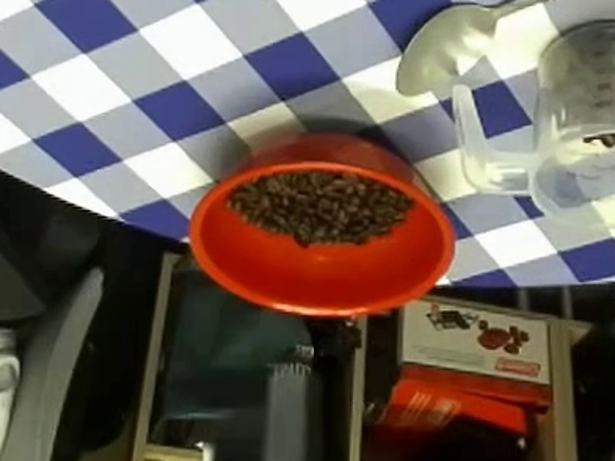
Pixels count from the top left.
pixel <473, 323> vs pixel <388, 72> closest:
Pixel <388, 72>
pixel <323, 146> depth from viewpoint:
69.0cm
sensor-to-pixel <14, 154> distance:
75.9cm
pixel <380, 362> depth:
186.8cm
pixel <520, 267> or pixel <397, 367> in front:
Pixel <520, 267>
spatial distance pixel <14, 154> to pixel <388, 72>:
25.6cm
